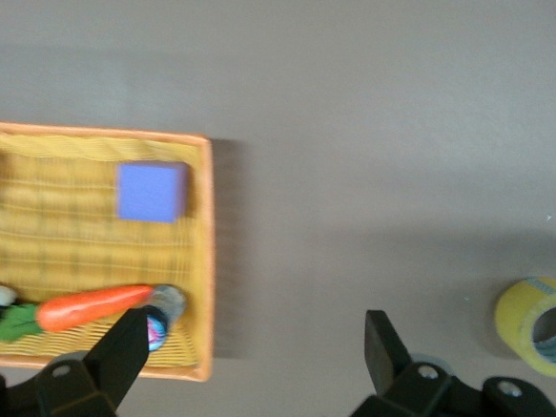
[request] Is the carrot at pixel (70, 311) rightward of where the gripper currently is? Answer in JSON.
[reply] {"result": false}
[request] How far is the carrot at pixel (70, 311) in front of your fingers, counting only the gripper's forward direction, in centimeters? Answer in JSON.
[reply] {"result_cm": 27.6}
